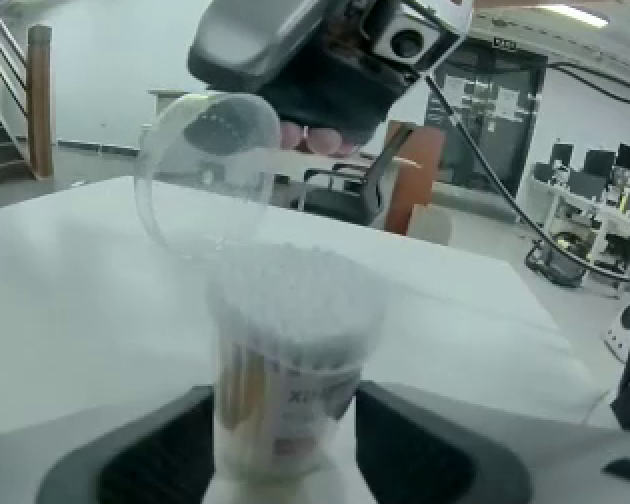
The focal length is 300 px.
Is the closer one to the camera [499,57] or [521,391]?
[521,391]

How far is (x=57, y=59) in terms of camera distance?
2735mm

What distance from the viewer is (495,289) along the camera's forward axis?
28.9 centimetres

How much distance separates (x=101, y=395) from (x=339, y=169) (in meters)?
2.008

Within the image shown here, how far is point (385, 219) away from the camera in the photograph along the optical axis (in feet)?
7.863

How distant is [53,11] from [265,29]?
529.6 cm

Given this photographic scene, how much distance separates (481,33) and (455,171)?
1863 mm

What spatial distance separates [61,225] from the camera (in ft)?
0.825

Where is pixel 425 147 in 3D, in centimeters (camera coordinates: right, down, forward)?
(85.2, -79.6, 218.7)

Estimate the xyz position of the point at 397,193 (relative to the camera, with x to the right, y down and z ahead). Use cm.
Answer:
(64.8, -46.0, 231.7)

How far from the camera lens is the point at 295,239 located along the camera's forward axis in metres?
0.326

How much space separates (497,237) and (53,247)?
382.7 cm

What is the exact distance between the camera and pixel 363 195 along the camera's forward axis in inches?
61.90

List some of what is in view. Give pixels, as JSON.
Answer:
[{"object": "cotton swab container", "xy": [285, 345]}, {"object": "clear lid", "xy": [203, 163]}]

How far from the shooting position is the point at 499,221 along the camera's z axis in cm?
402.5

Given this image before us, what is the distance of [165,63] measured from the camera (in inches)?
98.43

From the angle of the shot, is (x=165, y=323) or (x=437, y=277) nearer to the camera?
(x=165, y=323)

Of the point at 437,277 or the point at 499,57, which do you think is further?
the point at 499,57
